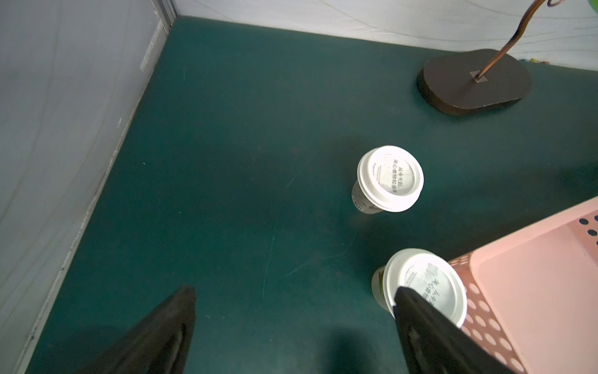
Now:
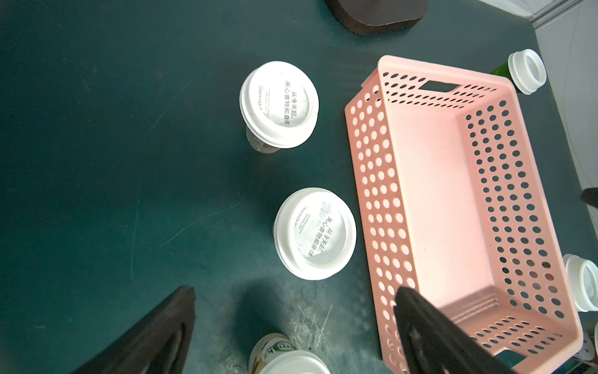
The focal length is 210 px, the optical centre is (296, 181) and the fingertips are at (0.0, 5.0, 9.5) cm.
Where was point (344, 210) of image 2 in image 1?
[453, 276]
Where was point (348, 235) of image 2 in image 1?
[458, 302]
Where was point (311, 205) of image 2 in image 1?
[417, 265]
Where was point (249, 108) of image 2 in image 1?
[365, 177]
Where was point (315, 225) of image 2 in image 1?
[421, 284]
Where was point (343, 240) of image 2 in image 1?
[452, 306]
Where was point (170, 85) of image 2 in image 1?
[300, 158]
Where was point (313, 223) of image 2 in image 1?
[419, 282]
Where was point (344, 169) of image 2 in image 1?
[441, 235]
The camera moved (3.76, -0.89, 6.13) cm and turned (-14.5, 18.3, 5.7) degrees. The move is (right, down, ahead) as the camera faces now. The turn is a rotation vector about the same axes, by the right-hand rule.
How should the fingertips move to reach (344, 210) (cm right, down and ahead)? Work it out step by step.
Match in image 1: (453, 276)
Lens distortion: small
Corrected for the turn = (453, 276) rotated by (14.5, -18.3, -5.7) degrees = (364, 198)
Parallax in x = 364 − 344 = 20 px
Pixels from centre = 364 − 296 = 68 px
Depth = (focal length × move right − pixels from centre × move ahead) / parallax = (210 × 3.76 − 68 × 6.13) / 20 = (789.6 − 416.84) / 20 = 372.76 / 20 = 18.6 cm
Right of the camera ≈ 4.3 cm
Down from the camera ≈ 2.4 cm
From the fingertips = (right, down, depth) − fingertips = (4.3, 2.4, 18.6) − (0.0, 5.0, 9.5) = (4.3, -2.6, 9.1) cm
Would the fingertips close on that exact spot? no
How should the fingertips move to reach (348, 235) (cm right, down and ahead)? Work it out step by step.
Match in image 1: (458, 302)
Lens distortion: small
Corrected for the turn = (458, 302) rotated by (14.5, -18.3, -5.7) degrees = (367, 217)
Parallax in x = 367 − 348 = 19 px
Pixels from centre = 367 − 296 = 71 px
Depth = (focal length × move right − pixels from centre × move ahead) / parallax = (210 × 3.76 − 71 × 6.13) / 19 = (789.6 − 435.23) / 19 = 354.37 / 19 = 18.7 cm
Right of the camera ≈ 4.7 cm
Down from the camera ≈ 4.6 cm
From the fingertips = (right, down, depth) − fingertips = (4.7, 4.6, 18.7) − (0.0, 5.0, 9.5) = (4.7, -0.4, 9.2) cm
Would the fingertips close on that exact spot? no
